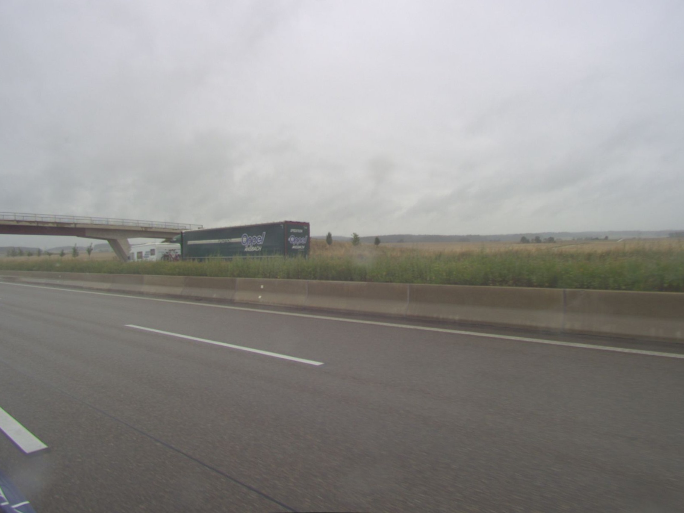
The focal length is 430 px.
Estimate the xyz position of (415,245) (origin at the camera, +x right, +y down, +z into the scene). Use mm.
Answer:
(2049, -302, 12067)

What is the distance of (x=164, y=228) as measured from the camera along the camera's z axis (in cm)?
7497

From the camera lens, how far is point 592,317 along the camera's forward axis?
27.4ft

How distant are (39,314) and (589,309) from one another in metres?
13.7

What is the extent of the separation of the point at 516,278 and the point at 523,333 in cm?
126

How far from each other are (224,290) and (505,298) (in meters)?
9.94

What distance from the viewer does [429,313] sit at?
10.3m

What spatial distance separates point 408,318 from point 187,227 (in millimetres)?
74727

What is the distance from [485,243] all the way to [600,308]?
2.86 m

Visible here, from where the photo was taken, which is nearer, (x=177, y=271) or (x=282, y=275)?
(x=282, y=275)

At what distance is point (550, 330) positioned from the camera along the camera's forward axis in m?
8.67

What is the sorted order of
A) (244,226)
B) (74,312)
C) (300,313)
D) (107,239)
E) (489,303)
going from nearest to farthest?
(489,303)
(300,313)
(74,312)
(244,226)
(107,239)

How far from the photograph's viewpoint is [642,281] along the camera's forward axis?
827 centimetres

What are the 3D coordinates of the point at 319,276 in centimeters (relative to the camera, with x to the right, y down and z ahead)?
(-72, 60, 1323)

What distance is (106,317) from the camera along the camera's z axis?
1109 centimetres

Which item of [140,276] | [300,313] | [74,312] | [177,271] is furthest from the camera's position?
[140,276]

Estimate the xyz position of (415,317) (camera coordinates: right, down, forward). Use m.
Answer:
(1.79, 1.46, 10.52)

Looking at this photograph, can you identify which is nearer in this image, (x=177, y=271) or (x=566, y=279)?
(x=566, y=279)

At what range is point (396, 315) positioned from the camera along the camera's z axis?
10824mm

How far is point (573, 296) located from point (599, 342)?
955 mm

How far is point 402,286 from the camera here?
10.9 meters

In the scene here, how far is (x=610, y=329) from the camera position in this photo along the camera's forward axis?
805 centimetres

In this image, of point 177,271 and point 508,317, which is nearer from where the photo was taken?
point 508,317
